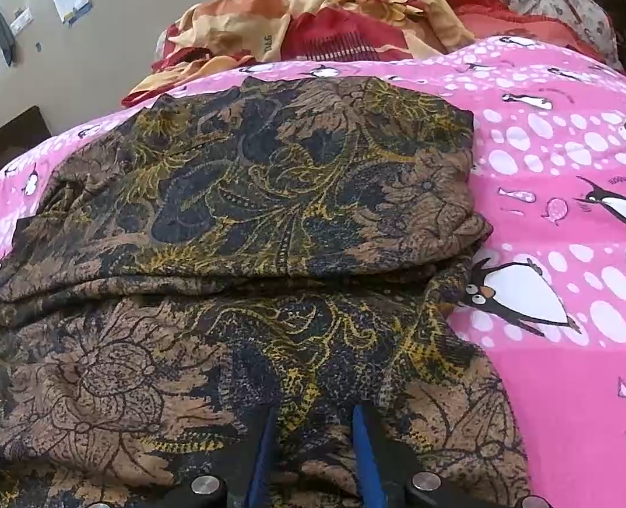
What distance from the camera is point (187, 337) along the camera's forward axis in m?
0.152

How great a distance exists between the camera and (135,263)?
18.9 centimetres

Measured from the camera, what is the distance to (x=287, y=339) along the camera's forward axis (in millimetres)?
139

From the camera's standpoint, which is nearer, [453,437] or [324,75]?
[453,437]

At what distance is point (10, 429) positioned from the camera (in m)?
0.111

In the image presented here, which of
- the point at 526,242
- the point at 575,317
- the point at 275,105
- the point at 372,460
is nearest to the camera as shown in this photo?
the point at 372,460

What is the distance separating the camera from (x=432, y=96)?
0.833 ft

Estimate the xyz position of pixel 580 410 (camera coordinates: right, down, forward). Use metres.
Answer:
(0.093, 0.048, 0.090)

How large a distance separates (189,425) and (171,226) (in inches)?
5.46

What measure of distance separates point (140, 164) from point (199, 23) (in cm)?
57.6

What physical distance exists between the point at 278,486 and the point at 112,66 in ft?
5.581

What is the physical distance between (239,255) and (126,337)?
0.233 feet

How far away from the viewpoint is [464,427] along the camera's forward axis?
0.089 meters

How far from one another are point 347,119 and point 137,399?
21.8 centimetres

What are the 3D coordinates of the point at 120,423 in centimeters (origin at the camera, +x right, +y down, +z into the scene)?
(-7.9, 6.6, 11.9)

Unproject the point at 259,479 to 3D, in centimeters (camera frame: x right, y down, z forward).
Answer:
(-1.3, 5.1, 7.0)

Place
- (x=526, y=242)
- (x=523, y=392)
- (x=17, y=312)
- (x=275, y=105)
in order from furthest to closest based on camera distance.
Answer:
(x=275, y=105) > (x=17, y=312) > (x=526, y=242) > (x=523, y=392)

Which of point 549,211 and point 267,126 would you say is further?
point 267,126

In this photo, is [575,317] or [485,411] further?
[575,317]

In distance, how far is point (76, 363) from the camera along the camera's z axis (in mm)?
152

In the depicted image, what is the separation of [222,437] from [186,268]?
0.093m

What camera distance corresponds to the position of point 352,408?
0.356 ft

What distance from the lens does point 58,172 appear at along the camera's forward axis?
1.089 feet
